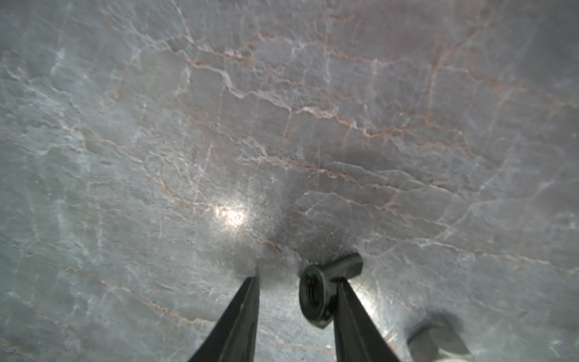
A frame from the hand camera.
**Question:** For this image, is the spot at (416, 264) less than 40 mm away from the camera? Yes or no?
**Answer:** no

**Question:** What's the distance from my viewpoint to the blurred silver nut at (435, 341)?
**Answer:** The distance between the lens and the blurred silver nut at (435, 341) is 92 mm.

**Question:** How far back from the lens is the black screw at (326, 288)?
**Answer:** Looking through the camera, the black screw at (326, 288) is about 88 mm away.

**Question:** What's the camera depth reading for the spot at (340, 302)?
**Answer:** The spot at (340, 302) appears at a camera distance of 81 mm.

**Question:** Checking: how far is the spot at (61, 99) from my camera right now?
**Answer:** The photo places the spot at (61, 99) at a depth of 88 mm.

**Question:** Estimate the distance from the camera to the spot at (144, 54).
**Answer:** From the lens, the spot at (144, 54) is about 81 mm away.

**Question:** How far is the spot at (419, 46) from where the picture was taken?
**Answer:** The depth of the spot at (419, 46) is 73 mm.

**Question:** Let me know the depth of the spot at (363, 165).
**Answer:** The depth of the spot at (363, 165) is 84 mm.

